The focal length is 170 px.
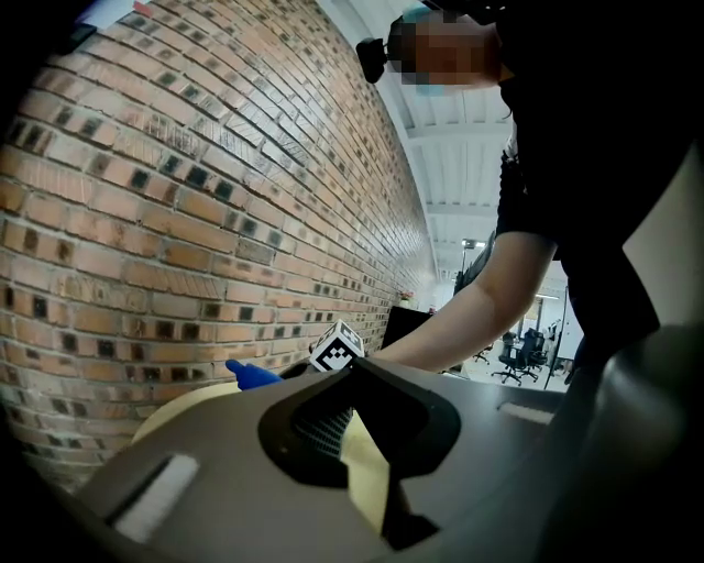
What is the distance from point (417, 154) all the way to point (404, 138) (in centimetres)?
68.5

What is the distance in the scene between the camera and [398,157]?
1.250 meters

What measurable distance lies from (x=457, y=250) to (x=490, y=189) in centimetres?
192.4

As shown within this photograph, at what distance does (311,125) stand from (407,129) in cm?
165.5

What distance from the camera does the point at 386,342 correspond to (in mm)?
1608

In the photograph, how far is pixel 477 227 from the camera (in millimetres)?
2933

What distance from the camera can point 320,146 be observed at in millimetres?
562

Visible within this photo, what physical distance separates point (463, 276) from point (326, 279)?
1428 millimetres

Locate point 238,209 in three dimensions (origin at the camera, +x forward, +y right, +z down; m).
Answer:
(0.377, -0.306, -0.187)

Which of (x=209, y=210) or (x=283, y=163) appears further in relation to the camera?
(x=283, y=163)

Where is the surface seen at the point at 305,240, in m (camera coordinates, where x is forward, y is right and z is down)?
(0.599, -0.174, -0.145)

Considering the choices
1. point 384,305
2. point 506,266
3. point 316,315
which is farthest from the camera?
point 384,305

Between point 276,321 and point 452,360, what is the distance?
53.1 centimetres

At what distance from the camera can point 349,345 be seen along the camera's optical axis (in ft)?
0.860

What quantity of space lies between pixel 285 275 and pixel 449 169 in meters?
2.604

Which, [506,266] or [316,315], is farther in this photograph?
[316,315]

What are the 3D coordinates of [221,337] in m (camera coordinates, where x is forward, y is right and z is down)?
(0.384, -0.366, 0.164)

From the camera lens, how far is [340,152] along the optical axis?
662 mm

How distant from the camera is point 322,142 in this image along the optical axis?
565 mm

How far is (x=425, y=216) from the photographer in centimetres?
249.9

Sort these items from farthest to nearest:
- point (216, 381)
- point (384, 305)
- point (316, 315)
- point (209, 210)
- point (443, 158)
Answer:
1. point (443, 158)
2. point (384, 305)
3. point (316, 315)
4. point (216, 381)
5. point (209, 210)

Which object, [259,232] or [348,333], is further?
[259,232]

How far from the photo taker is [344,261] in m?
0.840
